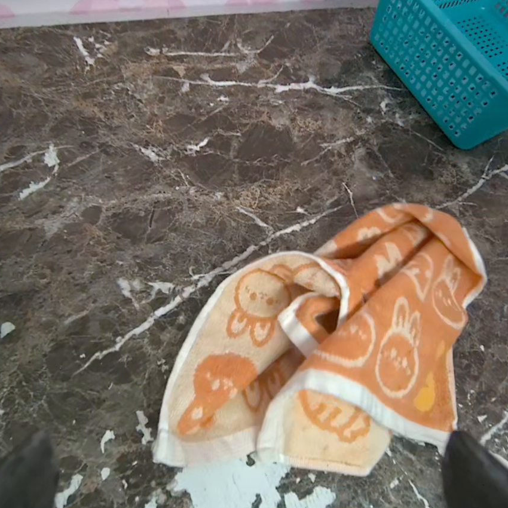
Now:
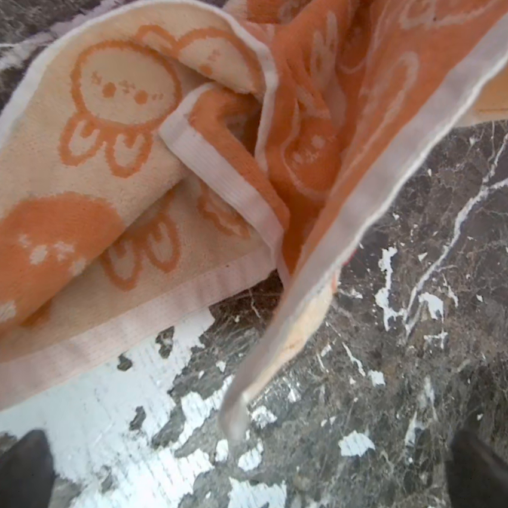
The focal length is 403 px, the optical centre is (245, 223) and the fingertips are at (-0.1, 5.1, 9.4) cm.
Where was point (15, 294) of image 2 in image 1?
[203, 404]
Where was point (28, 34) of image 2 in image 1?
[212, 269]
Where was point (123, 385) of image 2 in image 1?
[249, 475]
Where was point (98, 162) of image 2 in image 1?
[246, 337]
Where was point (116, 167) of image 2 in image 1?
[255, 340]
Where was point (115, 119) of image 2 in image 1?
[255, 313]
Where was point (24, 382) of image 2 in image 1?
[201, 456]
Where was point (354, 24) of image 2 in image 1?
[417, 249]
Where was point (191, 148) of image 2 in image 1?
[294, 330]
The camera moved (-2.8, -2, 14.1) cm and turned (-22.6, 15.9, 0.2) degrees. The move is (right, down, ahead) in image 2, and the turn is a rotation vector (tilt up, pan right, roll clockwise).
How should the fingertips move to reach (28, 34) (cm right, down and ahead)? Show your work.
In image 1: (212, 269)
Lens distortion: small, but non-square pixels can throw off triangulation
Depth: about 17.4 cm
Right of the camera: about -9.4 cm
Down from the camera: about -7.6 cm
Offset = (right, down, depth) - fingertips = (-9.4, -7.6, 17.4) - (-0.1, 5.1, 9.4) = (-9.3, -12.7, 8.0) cm
Between the fingers? no
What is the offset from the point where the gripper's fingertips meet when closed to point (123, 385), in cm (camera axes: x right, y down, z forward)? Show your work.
In image 1: (249, 475)
Lens distortion: small, but non-square pixels can throw off triangulation
Depth: about 17.6 cm
Right of the camera: about -5.3 cm
Down from the camera: about 6.6 cm
Offset = (right, down, depth) - fingertips = (-5.3, 6.6, 17.6) - (-0.1, 5.1, 9.4) = (-5.2, 1.5, 8.2) cm
Between the fingers? no
